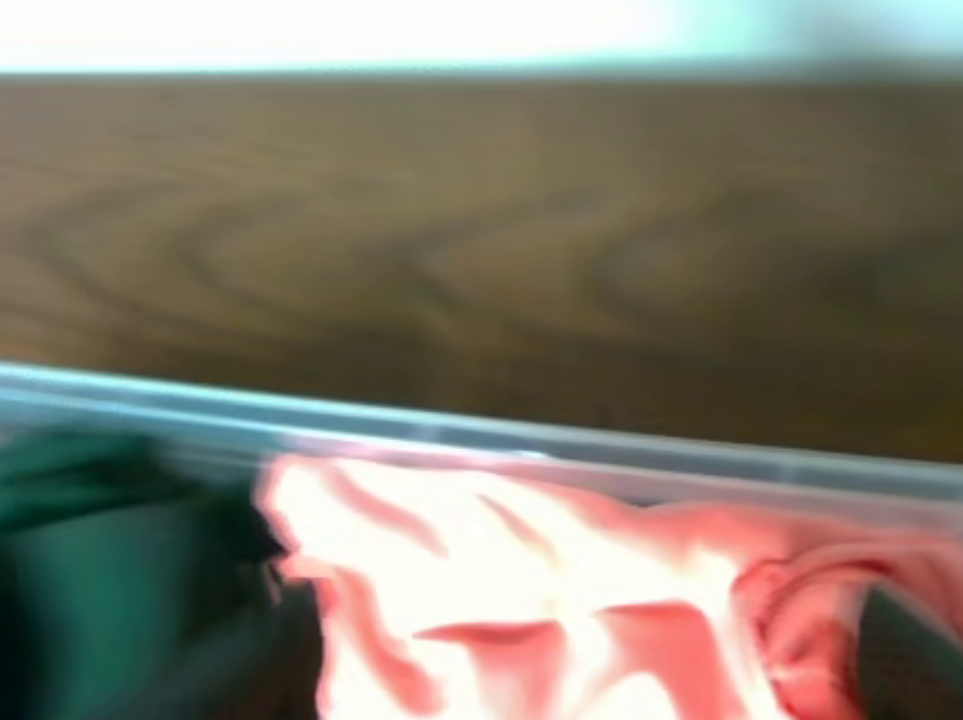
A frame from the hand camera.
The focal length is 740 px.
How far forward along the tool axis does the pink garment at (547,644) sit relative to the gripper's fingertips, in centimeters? 5.5 centimeters
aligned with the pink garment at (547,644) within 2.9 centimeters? No
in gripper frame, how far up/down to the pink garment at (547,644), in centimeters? Down: 5.5 centimeters
